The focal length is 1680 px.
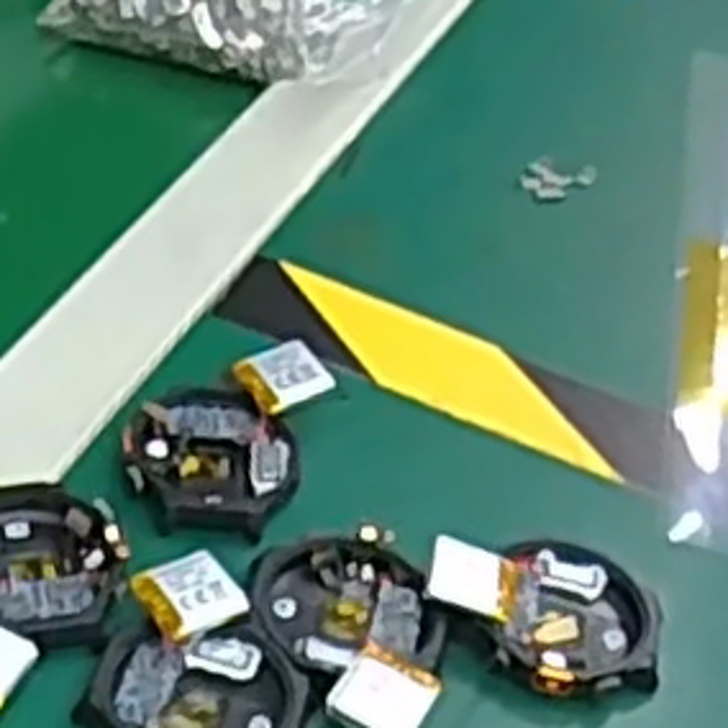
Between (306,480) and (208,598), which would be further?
(306,480)

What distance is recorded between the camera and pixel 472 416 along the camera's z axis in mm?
514

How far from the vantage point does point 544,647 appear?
0.427 metres

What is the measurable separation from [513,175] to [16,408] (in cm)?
22.7

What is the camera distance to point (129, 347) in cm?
50.7

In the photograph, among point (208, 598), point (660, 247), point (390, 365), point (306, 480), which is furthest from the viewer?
point (660, 247)

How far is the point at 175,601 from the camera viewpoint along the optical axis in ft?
1.350

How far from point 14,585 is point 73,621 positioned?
1.8 centimetres

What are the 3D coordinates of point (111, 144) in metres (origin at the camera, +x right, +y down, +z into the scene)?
(-0.159, -0.138, 1.053)

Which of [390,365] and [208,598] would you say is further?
[390,365]

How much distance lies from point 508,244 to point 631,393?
0.084 metres

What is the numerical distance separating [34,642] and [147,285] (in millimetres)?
168

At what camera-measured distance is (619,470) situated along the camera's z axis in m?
0.504

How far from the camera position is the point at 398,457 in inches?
19.34

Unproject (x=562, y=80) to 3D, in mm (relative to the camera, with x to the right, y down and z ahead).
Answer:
(79, -114, 689)

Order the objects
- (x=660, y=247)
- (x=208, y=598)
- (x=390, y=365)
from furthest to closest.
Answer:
(x=660, y=247), (x=390, y=365), (x=208, y=598)

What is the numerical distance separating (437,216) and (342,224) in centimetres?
3.7

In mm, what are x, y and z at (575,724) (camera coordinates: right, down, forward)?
(53, 91, 428)

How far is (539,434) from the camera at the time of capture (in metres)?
0.511

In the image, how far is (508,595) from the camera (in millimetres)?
437

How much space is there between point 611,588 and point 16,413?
0.173 metres

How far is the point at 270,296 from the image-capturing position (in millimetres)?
542
